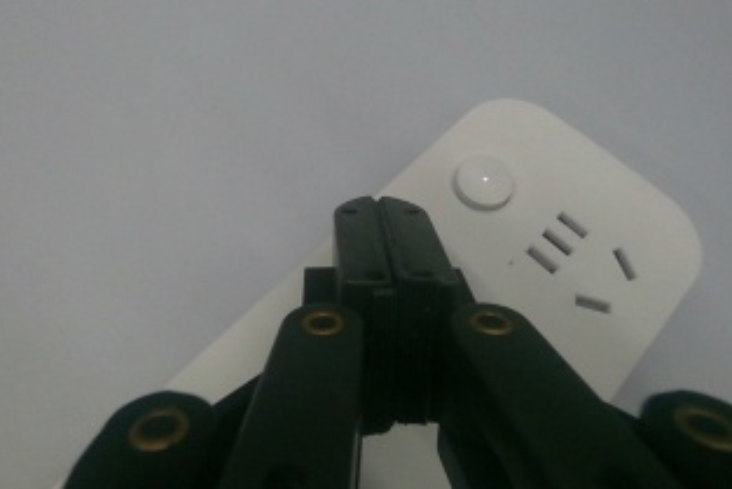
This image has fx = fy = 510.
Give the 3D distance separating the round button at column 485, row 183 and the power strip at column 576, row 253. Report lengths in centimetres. about 2.6 centimetres
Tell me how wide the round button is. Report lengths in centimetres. about 1.4 centimetres
